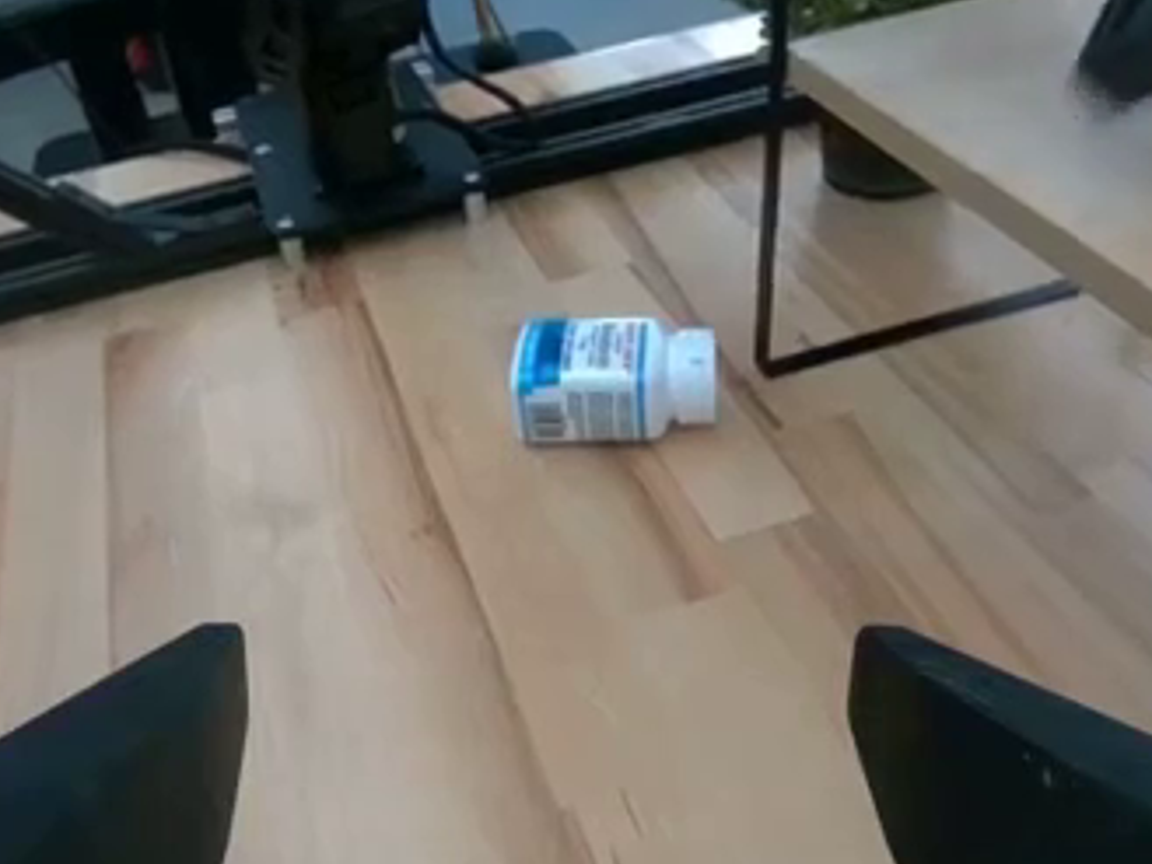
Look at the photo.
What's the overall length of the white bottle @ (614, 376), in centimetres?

8.3cm

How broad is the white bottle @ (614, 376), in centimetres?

5.1cm

